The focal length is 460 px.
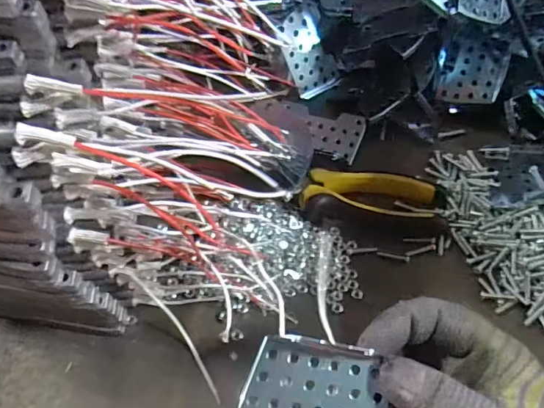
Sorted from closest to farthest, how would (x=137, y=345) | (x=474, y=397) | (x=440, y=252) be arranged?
(x=474, y=397)
(x=137, y=345)
(x=440, y=252)

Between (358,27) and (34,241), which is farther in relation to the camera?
(358,27)

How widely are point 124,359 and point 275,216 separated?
0.14m

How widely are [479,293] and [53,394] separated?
278mm

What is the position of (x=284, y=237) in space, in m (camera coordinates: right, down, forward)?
(0.009, 0.024, 0.321)

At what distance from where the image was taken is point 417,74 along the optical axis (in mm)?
366

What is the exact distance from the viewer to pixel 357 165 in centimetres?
35.8

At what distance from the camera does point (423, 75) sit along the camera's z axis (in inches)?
14.36

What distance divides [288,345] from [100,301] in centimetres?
11.7

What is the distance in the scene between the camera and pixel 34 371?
28.5 centimetres

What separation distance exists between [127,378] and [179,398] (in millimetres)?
36

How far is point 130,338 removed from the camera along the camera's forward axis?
295 mm

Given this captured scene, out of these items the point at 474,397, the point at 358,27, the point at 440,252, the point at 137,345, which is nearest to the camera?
the point at 474,397

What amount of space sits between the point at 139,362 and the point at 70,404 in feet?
0.15

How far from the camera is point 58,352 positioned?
0.29 m

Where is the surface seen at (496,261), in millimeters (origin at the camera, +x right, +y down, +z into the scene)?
(156, 40, 312)

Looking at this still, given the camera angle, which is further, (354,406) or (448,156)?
(448,156)

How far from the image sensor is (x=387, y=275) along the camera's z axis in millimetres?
315

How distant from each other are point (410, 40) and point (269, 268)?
0.667ft

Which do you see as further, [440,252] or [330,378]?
[440,252]

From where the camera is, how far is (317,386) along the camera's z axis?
205 mm

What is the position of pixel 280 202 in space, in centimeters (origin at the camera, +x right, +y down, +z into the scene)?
(0.6, -0.1, 33.9)

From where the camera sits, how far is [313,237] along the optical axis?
0.33 meters
